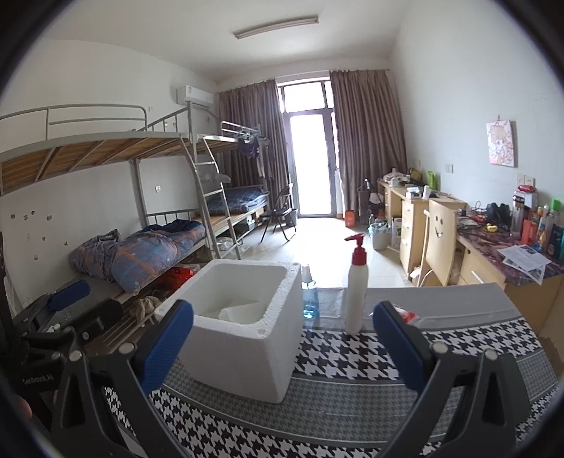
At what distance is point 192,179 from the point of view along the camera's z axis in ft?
10.753

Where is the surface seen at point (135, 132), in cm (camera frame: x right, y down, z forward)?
(-107.2, -78.3, 115.4)

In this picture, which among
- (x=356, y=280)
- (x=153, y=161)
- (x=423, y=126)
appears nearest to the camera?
(x=356, y=280)

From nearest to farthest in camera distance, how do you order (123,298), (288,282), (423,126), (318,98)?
(288,282)
(123,298)
(423,126)
(318,98)

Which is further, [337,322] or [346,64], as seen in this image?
[346,64]

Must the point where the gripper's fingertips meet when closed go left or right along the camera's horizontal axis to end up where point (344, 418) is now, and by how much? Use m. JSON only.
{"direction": "right", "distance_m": 0.088}

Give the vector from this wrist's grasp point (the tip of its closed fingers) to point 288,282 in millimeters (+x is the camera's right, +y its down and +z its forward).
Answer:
(7, 24, 177)

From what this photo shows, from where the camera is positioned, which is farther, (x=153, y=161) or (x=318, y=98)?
(x=318, y=98)

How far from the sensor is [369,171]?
337.5 cm

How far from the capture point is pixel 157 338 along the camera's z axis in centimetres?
7.3

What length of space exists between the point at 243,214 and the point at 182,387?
2.916 m

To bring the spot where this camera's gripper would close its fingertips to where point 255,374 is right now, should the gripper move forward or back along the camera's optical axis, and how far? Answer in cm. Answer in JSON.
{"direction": "forward", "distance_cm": 10.4}

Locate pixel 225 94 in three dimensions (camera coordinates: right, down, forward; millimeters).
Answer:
(-1148, -2908, 3515)

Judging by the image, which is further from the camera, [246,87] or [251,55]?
[246,87]

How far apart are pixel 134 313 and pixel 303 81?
14.051ft

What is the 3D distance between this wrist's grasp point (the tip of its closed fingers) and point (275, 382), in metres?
0.181

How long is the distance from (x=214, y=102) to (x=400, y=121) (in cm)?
345.8

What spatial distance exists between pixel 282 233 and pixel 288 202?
0.518 metres

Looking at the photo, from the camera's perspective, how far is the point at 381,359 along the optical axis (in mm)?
312

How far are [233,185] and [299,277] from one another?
4.049 meters

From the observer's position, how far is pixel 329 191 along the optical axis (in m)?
3.852

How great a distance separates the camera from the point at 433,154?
1957 millimetres

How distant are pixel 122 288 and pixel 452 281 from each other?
200.8 centimetres

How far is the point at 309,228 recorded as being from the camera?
3527 mm

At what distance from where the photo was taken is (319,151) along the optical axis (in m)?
3.644

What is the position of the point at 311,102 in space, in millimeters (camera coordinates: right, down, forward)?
(536, -2526, 3378)

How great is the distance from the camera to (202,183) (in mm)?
2159
